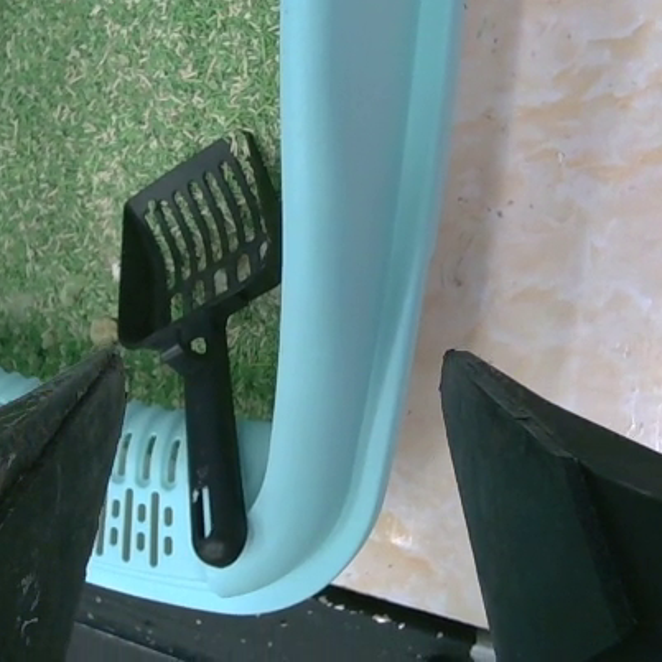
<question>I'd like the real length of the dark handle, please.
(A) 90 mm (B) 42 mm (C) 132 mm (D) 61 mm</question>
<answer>(A) 90 mm</answer>
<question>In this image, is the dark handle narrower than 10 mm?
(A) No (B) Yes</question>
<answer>(A) No</answer>
